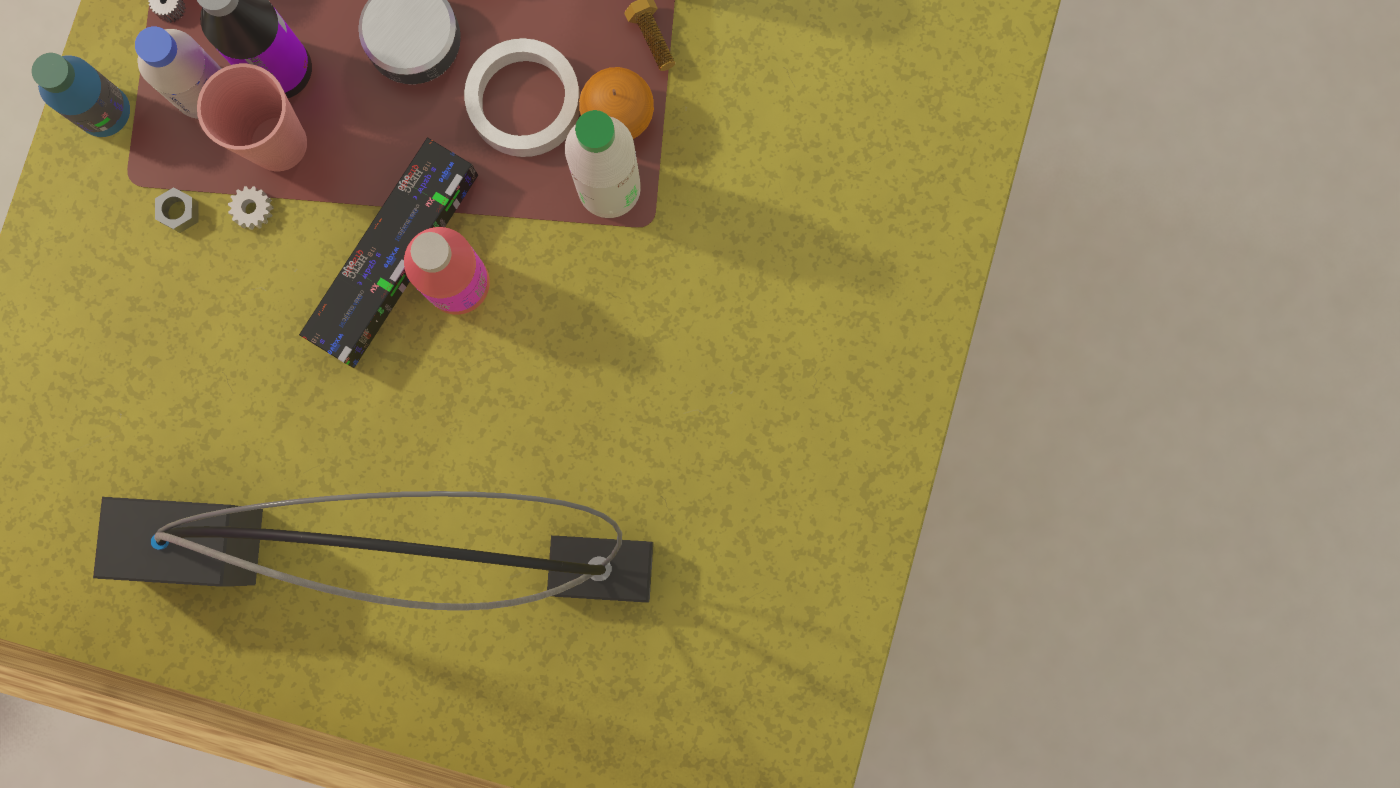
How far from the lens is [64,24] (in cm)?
209.2

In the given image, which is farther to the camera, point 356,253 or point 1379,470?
point 1379,470

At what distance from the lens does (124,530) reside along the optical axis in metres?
1.171

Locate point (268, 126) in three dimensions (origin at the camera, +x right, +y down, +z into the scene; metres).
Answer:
(-0.382, -0.237, 1.298)

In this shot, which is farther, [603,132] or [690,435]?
[690,435]

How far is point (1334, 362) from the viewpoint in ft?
6.659

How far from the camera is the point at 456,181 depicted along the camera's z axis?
1257 millimetres

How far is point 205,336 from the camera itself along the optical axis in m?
1.282

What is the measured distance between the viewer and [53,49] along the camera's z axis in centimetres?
208.7

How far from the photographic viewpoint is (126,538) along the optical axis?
1.170 m

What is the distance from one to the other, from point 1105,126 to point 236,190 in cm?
127.2

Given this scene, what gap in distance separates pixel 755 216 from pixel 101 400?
0.593 m

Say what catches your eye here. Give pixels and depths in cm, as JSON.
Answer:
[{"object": "bolt", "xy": [650, 31], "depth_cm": 129.1}, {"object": "cup", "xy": [250, 116], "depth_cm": 127.7}]

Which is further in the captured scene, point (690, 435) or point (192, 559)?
point (690, 435)

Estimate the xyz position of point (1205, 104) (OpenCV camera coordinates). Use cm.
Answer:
(71.5, -41.0, 207.4)

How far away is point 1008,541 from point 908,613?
169mm

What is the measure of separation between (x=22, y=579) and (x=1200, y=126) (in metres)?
1.615

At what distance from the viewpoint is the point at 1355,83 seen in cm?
207.7
